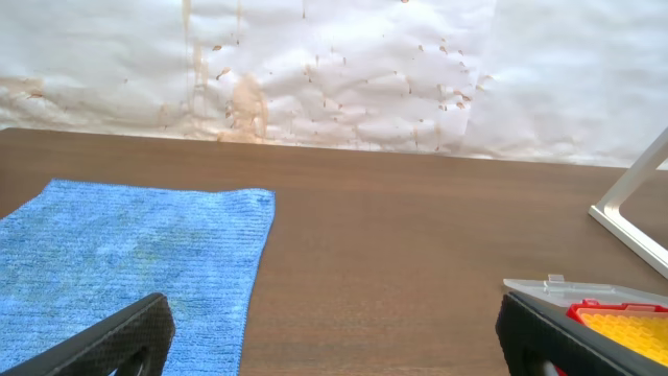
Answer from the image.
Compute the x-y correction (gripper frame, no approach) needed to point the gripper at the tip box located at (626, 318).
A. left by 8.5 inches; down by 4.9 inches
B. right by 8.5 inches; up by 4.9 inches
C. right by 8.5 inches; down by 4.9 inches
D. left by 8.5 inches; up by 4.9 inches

C.

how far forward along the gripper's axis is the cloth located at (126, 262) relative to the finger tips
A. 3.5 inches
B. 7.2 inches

B.

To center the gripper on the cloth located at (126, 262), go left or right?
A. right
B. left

B.

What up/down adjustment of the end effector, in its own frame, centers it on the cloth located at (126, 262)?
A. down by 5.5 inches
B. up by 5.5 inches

A.

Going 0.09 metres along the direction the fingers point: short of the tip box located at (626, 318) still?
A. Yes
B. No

A.

